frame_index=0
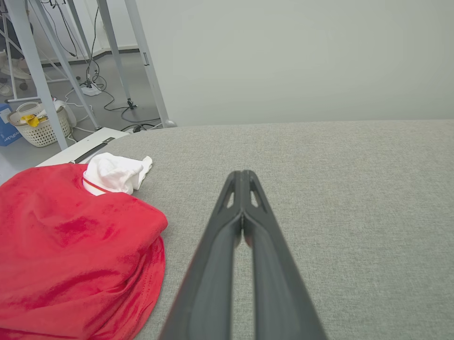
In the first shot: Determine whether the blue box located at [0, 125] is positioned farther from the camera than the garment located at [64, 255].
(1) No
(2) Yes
(2)
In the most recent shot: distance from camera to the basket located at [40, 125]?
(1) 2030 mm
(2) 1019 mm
(2)
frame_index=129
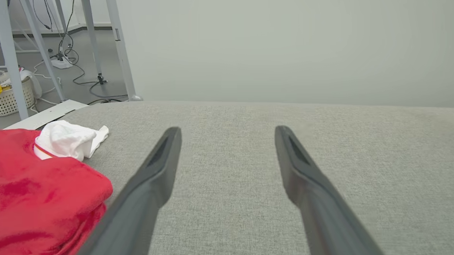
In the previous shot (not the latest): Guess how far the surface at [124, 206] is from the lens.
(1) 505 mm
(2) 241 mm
(2)
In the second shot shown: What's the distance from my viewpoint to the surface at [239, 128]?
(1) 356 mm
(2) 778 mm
(1)
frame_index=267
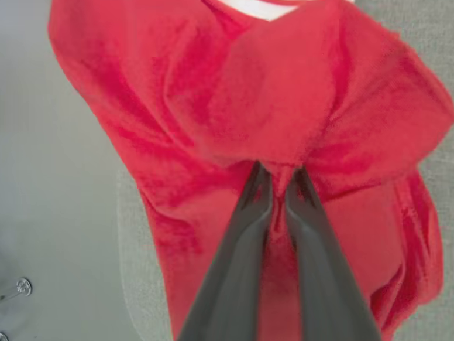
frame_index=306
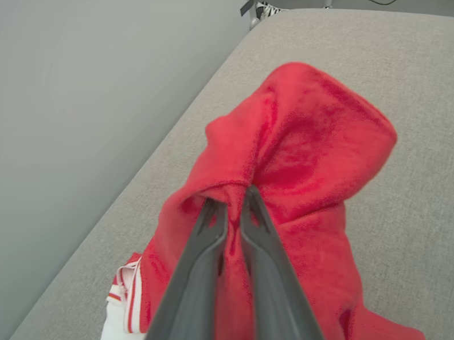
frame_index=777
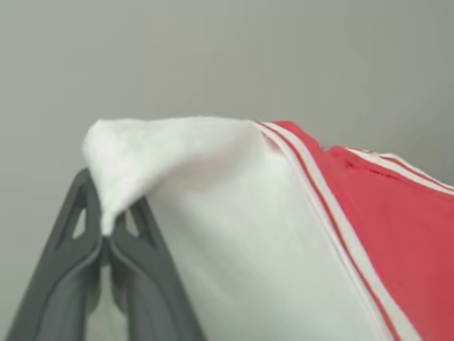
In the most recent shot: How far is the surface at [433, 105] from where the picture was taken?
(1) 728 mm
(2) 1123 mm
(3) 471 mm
(1)
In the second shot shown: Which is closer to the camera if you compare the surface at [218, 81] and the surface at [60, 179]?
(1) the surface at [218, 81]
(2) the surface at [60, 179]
(2)
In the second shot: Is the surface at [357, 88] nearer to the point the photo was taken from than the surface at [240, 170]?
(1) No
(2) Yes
(1)
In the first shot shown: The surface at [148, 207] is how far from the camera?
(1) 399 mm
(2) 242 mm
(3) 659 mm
(2)
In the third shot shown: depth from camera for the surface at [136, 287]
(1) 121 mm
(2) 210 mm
(2)
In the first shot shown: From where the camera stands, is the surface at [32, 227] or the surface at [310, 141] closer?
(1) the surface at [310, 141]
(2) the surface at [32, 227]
(2)
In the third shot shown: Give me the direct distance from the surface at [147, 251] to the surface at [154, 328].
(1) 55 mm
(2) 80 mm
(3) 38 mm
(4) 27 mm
(1)
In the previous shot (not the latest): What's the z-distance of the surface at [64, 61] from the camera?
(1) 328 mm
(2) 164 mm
(1)
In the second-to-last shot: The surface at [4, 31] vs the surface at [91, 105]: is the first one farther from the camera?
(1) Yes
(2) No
(2)
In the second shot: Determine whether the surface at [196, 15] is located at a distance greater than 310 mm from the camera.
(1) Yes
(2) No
(1)
